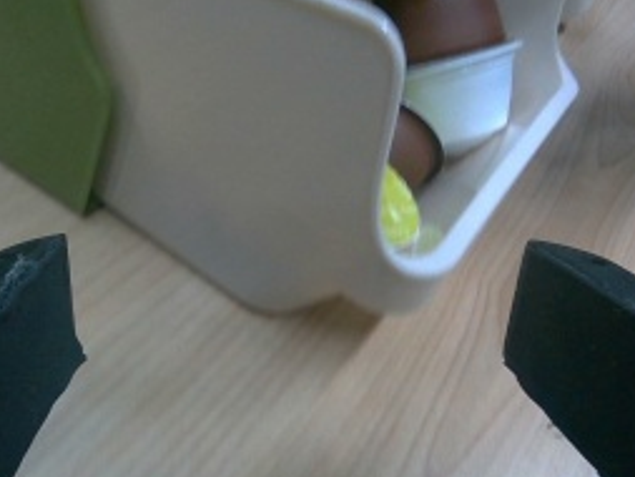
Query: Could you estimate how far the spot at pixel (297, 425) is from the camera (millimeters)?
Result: 163 mm
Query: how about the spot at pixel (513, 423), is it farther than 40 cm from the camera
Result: no
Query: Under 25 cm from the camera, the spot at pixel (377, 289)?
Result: yes
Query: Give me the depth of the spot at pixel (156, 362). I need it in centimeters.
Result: 16.9 cm
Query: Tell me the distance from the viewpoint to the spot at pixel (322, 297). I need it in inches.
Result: 6.5 in
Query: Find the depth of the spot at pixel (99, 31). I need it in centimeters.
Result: 14.4 cm
